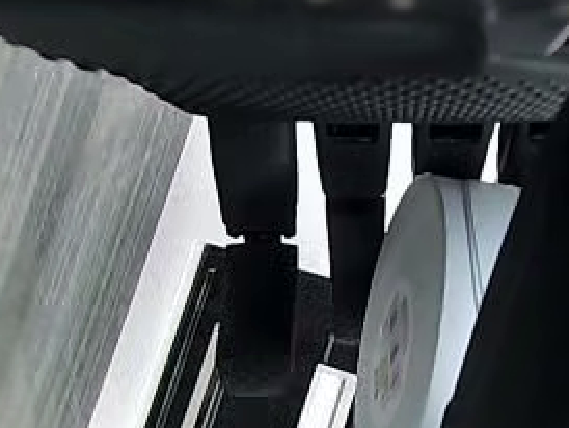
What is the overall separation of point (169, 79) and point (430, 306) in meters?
0.046

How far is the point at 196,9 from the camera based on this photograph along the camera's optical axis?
6.1 centimetres

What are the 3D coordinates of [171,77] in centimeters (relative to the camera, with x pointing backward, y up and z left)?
(-7.8, 1.5, 1.2)

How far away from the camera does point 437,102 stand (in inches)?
3.14

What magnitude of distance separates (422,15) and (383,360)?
74 millimetres

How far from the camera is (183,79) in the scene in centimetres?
7.8

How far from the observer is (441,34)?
0.181ft

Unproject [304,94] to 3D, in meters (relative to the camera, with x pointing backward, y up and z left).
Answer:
(-0.085, 0.015, -0.003)

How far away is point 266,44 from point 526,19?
0.024m

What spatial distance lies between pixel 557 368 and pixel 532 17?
2.9cm

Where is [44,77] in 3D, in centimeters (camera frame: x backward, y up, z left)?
(-100.5, 18.8, 33.3)

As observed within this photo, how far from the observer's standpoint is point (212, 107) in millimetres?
94

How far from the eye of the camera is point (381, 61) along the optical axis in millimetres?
63

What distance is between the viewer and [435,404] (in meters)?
0.084

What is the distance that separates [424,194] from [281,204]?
44 mm

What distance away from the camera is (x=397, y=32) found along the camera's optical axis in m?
0.056

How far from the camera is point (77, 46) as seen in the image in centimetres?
7.3

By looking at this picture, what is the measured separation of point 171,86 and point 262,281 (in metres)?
0.065
